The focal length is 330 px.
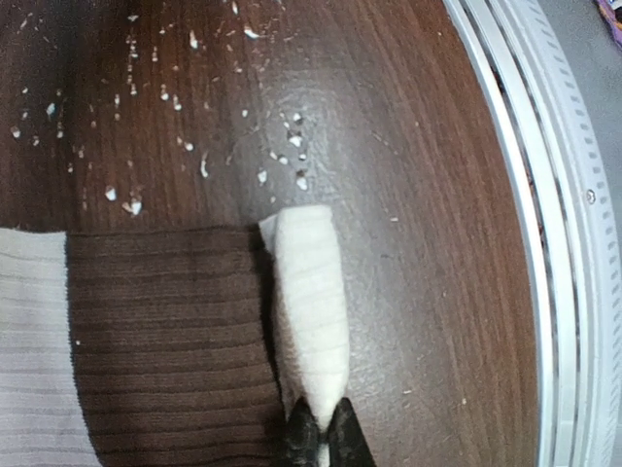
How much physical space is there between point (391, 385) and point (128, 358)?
3.51 inches

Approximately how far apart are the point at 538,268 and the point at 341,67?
13.6cm

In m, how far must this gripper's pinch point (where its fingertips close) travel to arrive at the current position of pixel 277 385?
0.017

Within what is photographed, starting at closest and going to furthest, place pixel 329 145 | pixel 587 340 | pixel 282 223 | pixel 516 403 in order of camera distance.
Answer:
pixel 282 223, pixel 329 145, pixel 516 403, pixel 587 340

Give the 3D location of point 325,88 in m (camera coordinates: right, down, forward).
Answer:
(0.002, -0.057, 0.111)

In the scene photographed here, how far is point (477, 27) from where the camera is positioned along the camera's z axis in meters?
0.147

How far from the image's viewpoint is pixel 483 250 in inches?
5.12

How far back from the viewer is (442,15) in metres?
0.139

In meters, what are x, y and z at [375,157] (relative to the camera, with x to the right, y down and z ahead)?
(0.020, -0.031, 0.115)

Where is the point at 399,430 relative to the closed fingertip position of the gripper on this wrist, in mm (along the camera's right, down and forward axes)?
(30, 20, 17)

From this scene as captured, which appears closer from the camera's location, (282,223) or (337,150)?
(282,223)

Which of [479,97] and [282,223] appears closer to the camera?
[282,223]

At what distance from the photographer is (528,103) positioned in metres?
0.154

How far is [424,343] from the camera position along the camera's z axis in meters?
0.116

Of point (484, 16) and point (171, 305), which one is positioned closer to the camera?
point (171, 305)

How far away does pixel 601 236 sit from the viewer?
0.549 ft

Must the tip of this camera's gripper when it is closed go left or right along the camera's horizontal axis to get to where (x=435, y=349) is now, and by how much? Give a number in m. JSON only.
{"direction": "right", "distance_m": 0.044}

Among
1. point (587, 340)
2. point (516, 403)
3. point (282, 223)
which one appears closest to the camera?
point (282, 223)

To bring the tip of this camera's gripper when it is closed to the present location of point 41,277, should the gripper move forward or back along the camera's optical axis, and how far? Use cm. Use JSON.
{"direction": "back", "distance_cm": 1.9}

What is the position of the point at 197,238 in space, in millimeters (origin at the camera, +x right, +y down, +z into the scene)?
(-36, -1, 92)

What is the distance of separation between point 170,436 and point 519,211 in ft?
0.571

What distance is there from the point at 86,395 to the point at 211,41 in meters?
0.125

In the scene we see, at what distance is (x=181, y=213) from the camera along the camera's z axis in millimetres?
91

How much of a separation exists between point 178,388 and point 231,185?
2.54 inches

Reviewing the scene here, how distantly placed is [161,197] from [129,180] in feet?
0.039

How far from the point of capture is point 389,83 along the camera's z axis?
121 millimetres

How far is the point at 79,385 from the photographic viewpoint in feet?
0.246
